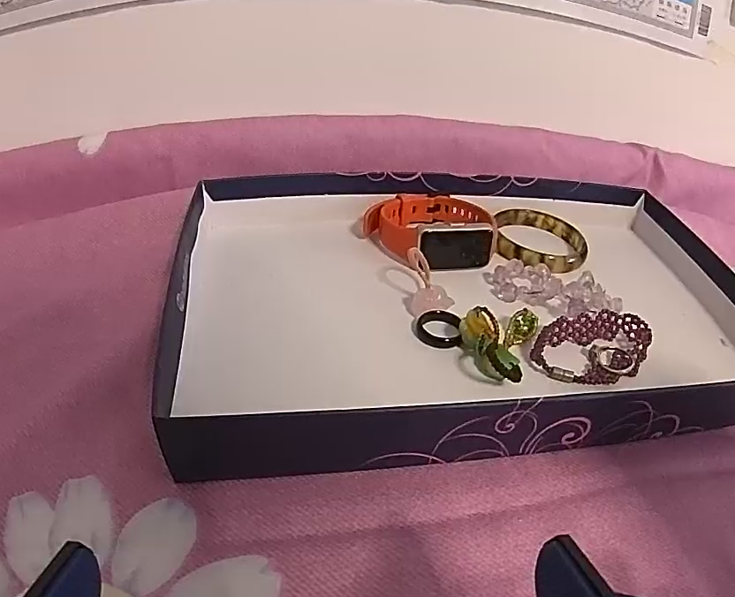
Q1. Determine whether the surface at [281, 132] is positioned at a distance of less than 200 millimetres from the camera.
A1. No

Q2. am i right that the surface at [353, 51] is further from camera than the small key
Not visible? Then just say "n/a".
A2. n/a

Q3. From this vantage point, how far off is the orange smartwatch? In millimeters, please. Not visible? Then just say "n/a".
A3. Approximately 271 millimetres

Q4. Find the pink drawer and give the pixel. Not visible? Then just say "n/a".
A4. n/a

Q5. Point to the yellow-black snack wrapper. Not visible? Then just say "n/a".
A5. n/a

